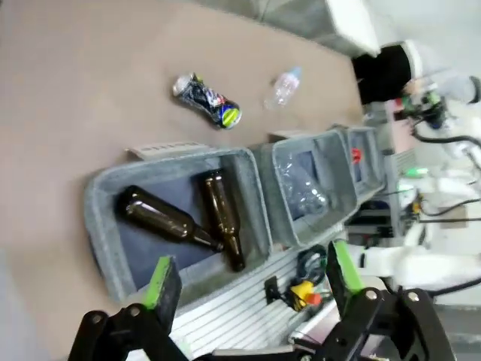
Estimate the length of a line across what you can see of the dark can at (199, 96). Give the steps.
Actual size ~ 13.9 cm
Endpoints: (175, 79), (237, 123)
Size in pixels = sqrt((237 - 175)**2 + (123 - 79)**2) = 76 px
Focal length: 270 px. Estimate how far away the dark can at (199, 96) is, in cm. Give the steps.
Distance = focal length * actual size / size in pixels = 270 * 13.9 / 76 = 49.4 cm
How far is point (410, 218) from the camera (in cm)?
186.8
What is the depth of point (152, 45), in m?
0.44
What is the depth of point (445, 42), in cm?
226.0
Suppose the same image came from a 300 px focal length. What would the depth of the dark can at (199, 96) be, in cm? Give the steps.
Distance = focal length * actual size / size in pixels = 300 * 13.9 / 76 = 54.9 cm
